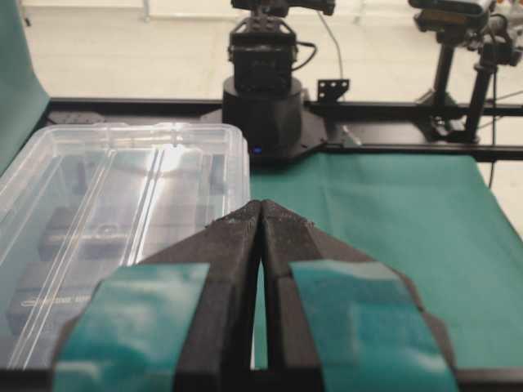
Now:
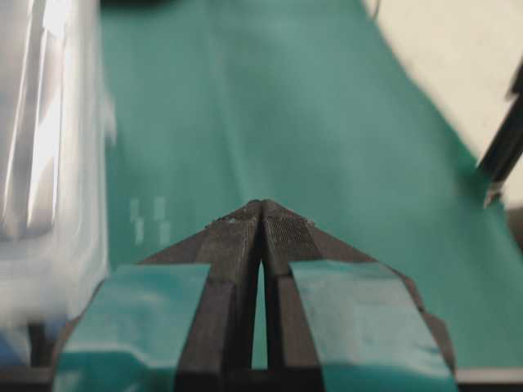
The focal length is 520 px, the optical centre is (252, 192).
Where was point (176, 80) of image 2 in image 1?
hidden
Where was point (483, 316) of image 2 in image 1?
out of view
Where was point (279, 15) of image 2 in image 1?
[392, 187]
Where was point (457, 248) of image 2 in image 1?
out of view
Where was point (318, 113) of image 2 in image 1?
[433, 282]
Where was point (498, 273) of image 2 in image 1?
out of view
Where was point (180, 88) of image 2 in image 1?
hidden
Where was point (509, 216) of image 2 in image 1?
out of view
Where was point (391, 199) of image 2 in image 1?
out of view
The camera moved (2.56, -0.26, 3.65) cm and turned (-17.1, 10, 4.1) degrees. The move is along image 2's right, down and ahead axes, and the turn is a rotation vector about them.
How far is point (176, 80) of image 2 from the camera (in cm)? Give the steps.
Same point in image 1: hidden, so can't triangulate
Depth by eye ≈ 57.5 cm
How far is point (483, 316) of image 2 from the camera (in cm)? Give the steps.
Same point in image 1: out of view, so can't triangulate
Depth by eye ≈ 39.9 cm
